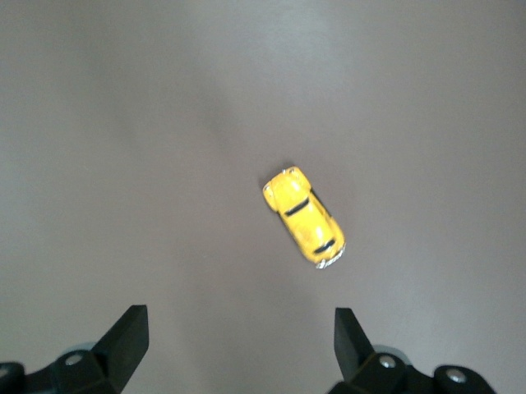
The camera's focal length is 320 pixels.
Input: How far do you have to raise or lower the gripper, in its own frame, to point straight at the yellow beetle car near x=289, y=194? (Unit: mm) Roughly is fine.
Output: 45 up
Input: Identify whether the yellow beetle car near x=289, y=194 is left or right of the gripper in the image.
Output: right
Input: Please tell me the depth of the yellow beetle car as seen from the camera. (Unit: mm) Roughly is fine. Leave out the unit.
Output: 314
